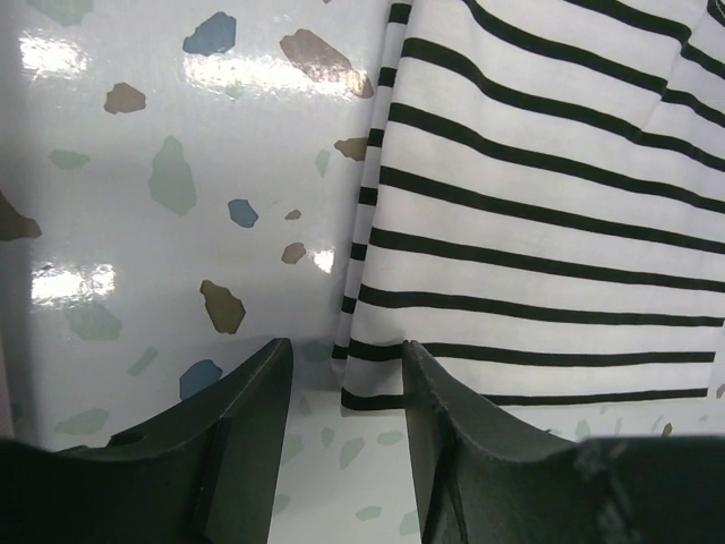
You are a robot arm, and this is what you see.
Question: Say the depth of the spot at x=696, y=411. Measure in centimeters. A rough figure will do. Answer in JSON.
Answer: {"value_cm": 27}

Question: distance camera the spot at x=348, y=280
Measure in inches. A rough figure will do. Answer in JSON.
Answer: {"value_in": 6}

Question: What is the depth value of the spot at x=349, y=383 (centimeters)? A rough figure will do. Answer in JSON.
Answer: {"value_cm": 15}

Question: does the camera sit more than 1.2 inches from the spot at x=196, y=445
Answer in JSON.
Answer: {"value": true}

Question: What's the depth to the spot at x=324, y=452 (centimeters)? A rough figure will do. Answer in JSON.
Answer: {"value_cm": 17}

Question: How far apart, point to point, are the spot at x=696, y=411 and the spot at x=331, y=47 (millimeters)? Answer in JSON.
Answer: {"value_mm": 292}

